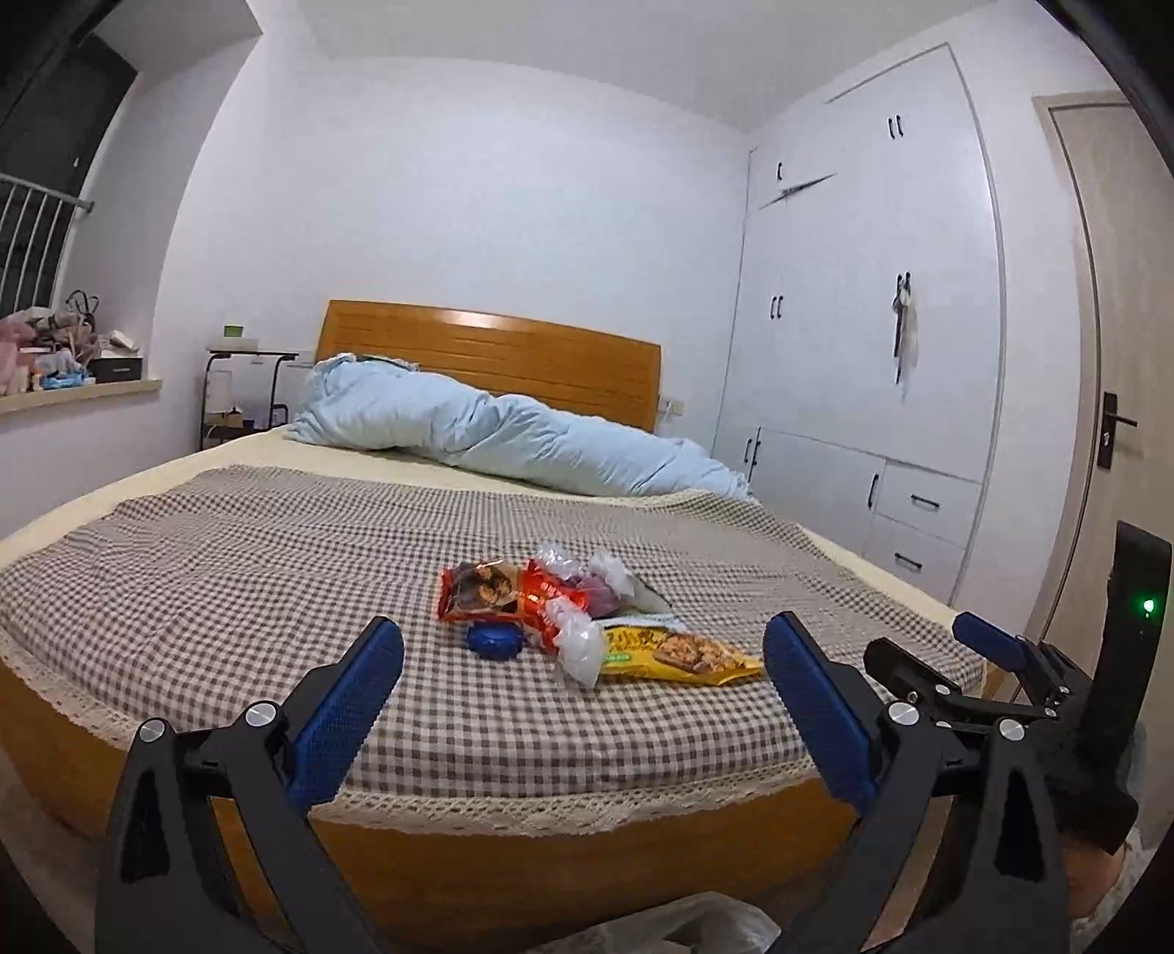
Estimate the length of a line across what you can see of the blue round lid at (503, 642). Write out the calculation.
Actual size ≈ 5.6 cm
Endpoints: (465, 637), (524, 645)
Apparent size = √((524 - 465)² + (645 - 637)²) = 60 px
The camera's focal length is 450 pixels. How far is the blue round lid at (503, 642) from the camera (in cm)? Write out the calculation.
Depth = focal length × actual size / apparent size = 450 × 5.6 / 60 = 42.0 cm
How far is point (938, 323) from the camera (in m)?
1.088
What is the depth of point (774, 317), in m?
2.061
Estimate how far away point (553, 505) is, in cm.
102.5
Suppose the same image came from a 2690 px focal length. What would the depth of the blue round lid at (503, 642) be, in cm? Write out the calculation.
Depth = focal length × actual size / apparent size = 2690 × 5.6 / 60 = 251.1 cm
